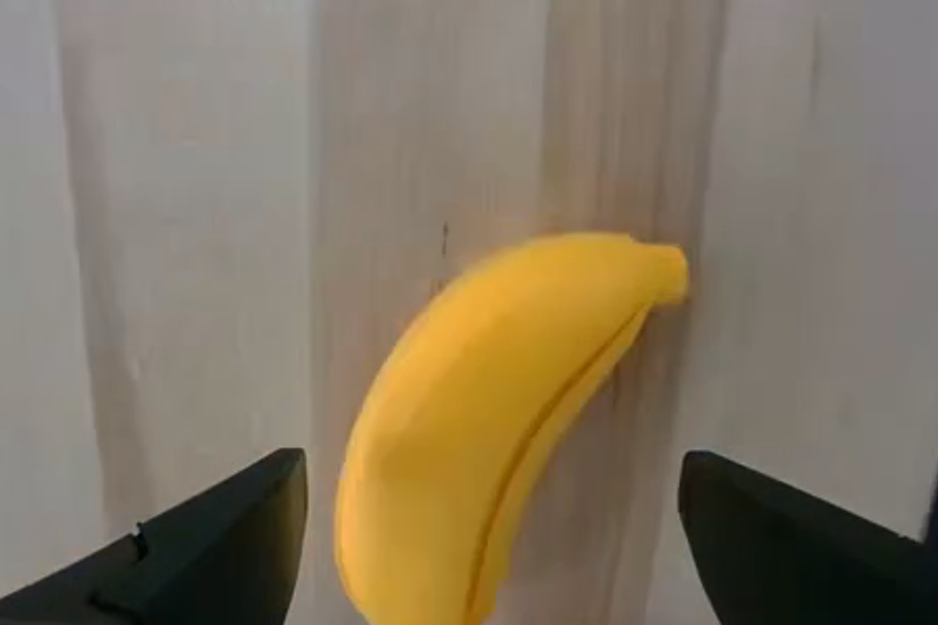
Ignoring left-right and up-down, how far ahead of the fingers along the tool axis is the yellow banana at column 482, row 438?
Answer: 18mm
